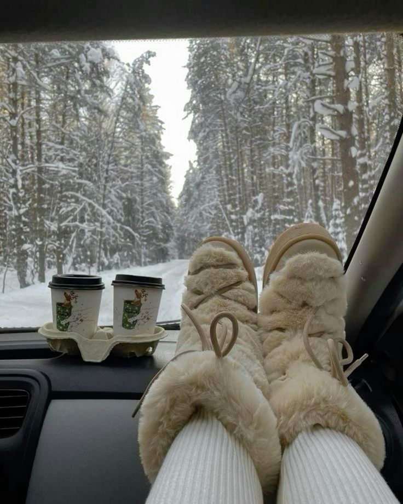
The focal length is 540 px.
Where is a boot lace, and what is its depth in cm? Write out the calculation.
Location: (206, 342)
Edges: (131, 416), (234, 316)
Apparent size = sqrt((234 - 131)**2 + (416 - 316)**2) = 144 px
Physical size ~ 15.1 cm
Distance = focal length * physical size / apparent size = 540 * 15.1 / 144 = 56.6 cm
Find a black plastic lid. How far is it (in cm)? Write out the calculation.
Location: (76, 282)
Edges: (49, 281), (104, 284)
Apparent size = sqrt((104 - 49)**2 + (284 - 281)**2) = 55 px
Physical size ~ 7.9 cm
Distance = focal length * physical size / apparent size = 540 * 7.9 / 55 = 77.6 cm
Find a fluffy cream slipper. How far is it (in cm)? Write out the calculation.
Location: (213, 364)
Edges: (222, 239), (263, 489)
Apparent size = sqrt((263 - 222)**2 + (489 - 239)**2) = 253 px
Physical size ~ 25.9 cm
Distance = focal length * physical size / apparent size = 540 * 25.9 / 253 = 55.3 cm
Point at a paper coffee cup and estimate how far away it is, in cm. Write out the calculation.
Location: (76, 303)
Edges: (74, 274), (79, 333)
Apparent size = sqrt((79 - 74)**2 + (333 - 274)**2) = 59 px
Physical size ~ 8.6 cm
Distance = focal length * physical size / apparent size = 540 * 8.6 / 59 = 78.7 cm
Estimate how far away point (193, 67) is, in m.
0.867
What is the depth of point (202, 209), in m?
0.950
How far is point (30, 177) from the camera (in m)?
0.899
